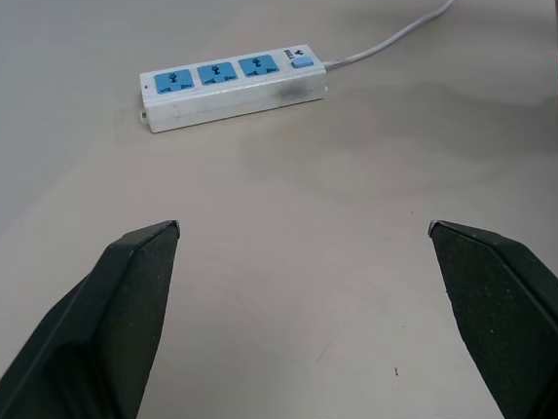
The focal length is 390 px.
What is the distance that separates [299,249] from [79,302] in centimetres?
21.8

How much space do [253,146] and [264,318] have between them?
0.162m

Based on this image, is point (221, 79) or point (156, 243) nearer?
point (156, 243)

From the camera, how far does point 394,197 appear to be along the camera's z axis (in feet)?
1.004

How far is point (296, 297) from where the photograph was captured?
0.827ft

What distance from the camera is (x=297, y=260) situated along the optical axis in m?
0.269

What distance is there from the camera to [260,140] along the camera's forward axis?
1.146 ft

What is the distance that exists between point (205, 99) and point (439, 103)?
0.228 metres

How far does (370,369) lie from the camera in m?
0.225

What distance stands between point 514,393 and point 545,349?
0.013 meters

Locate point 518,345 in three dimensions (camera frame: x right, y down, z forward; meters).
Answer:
(0.043, 0.024, 0.069)

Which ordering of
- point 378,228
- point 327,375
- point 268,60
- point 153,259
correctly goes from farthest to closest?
point 268,60 > point 378,228 > point 327,375 > point 153,259

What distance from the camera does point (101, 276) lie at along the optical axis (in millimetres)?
68

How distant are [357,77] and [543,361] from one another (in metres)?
0.386

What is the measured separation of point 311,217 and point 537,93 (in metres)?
0.291

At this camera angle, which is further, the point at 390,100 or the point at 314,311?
the point at 390,100

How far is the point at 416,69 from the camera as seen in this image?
1.374ft

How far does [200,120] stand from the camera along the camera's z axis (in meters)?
0.358

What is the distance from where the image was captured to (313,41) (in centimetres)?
45.7

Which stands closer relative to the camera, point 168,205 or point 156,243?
point 156,243

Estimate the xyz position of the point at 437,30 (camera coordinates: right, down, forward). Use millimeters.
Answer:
(195, -220, 471)

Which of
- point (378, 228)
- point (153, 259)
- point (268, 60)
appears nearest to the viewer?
point (153, 259)

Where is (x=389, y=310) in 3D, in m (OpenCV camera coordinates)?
(0.070, 0.065, 0.247)
